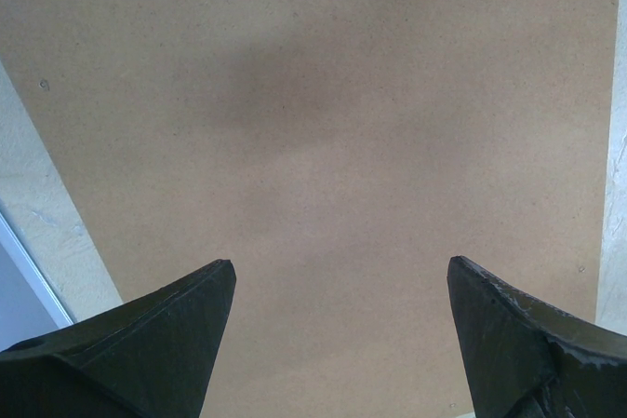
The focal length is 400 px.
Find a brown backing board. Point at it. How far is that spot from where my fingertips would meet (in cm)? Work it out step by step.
Where the fingertips would meet: at (341, 266), depth ≈ 14.8 cm
Brown backing board: at (332, 128), depth ≈ 21.8 cm
Forward = object depth − fingertip depth = 21.8 − 14.8 = 7.0 cm
Right of the fingertips ≈ -0.8 cm
Down from the fingertips ≈ -6.3 cm
Distance = √(forward² + right² + down²) = √(7.0² + (-0.8)² + (-6.3)²) = 9.5 cm
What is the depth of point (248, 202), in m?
0.228
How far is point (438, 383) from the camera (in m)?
0.302
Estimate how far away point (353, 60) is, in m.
0.206
